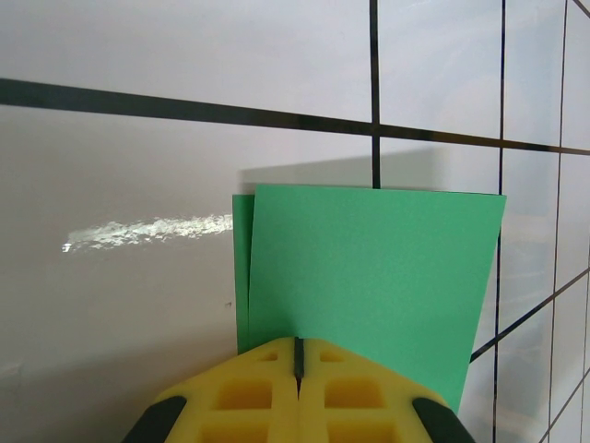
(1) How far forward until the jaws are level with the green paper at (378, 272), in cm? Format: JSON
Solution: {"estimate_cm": 2.2}
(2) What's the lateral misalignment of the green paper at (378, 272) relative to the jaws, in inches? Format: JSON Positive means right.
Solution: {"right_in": 0.9}
